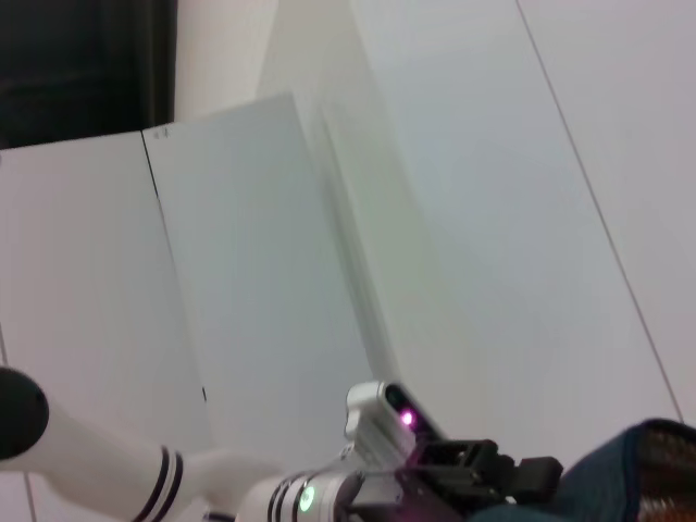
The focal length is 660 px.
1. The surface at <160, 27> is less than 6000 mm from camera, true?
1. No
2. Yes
2
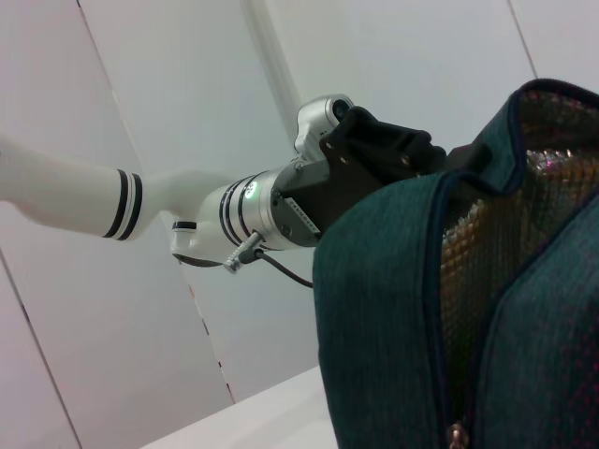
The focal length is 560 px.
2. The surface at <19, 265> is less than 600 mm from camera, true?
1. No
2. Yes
1
